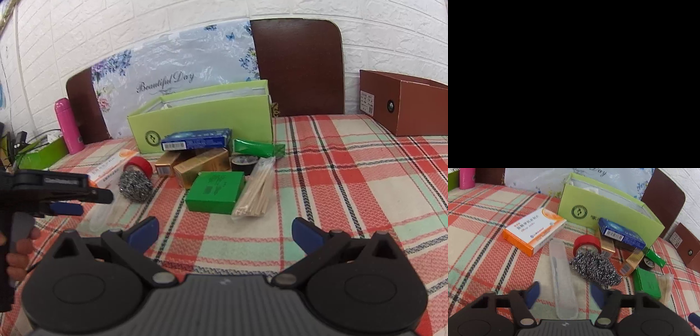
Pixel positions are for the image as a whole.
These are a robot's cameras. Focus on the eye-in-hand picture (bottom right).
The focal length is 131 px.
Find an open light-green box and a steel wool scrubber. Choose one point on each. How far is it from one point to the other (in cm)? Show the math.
Open light-green box: at (605, 210), depth ≈ 26.5 cm
Steel wool scrubber: at (595, 267), depth ≈ 17.7 cm
Gap across the image ≈ 12.2 cm
Depth gap = 26.5 − 17.7 = 8.8 cm
Total distance = √(gap across the image² + depth gap²) = √(12.2² + 8.8²) = 15.0 cm
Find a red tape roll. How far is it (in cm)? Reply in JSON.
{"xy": [587, 243], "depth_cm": 19.5}
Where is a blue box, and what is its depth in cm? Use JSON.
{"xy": [621, 233], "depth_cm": 24.1}
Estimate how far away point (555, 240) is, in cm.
24.0
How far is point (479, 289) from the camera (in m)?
0.136
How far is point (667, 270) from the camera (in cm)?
29.5
